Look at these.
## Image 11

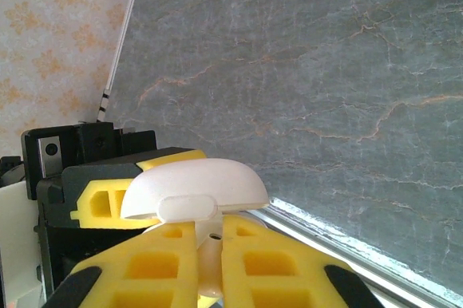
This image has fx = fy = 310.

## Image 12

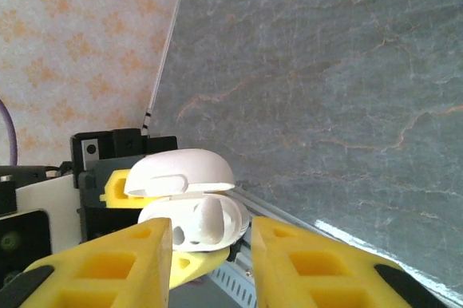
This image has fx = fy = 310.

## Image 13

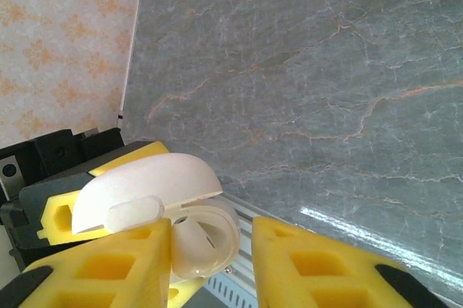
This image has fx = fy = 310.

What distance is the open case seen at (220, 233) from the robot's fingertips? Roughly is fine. 3 millimeters
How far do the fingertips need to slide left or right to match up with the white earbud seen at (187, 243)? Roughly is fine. left by 7 millimeters
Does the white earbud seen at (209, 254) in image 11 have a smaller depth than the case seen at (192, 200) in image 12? yes
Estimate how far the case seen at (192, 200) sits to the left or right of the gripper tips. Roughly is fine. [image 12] left by 8 millimeters
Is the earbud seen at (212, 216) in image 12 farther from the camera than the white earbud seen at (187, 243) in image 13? yes
